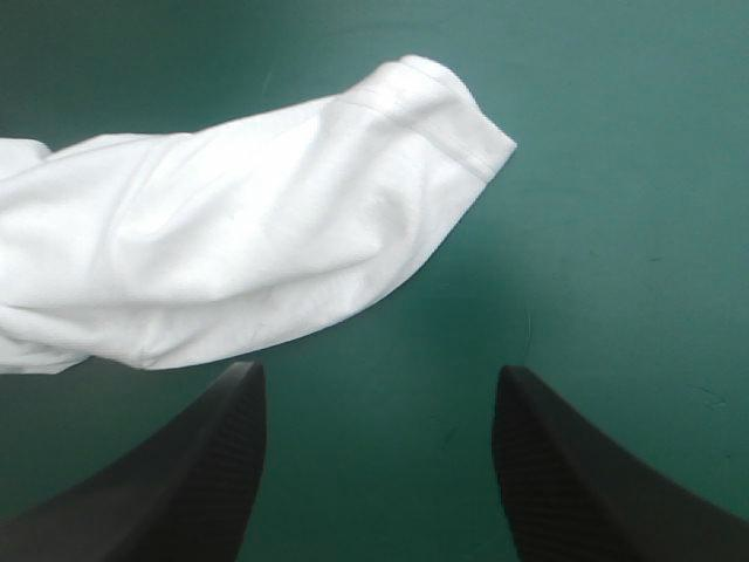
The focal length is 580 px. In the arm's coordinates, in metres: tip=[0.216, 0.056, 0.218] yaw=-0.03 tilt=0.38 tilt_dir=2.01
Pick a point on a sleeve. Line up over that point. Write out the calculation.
Sleeve: pixel (229, 239)
Where the gripper would land: (430, 320)
Gap right in the image ≈ -0.078 m
Gap up in the image ≈ 0.034 m
Image right, in the arm's axes = (cos(yaw), sin(yaw)) = (cos(-0.03), sin(-0.03)) = (1.000, -0.030)
Image up, in the arm's axes = (-sin(yaw), cos(yaw)) = (0.030, 1.000)
Move = gap right × image right + gap up × image up = -0.078 × (1.000, -0.030) + 0.034 × (0.030, 1.000) = (-0.077, 0.036) m
Target = tip + move = (0.216, 0.056) + (-0.077, 0.036) = (0.139, 0.092) m
Length of the move = √((-0.077)² + 0.036²) = 0.085 m
Lined up before the move (within 0.02 m)? 0.085 ≥ 0.02, so no
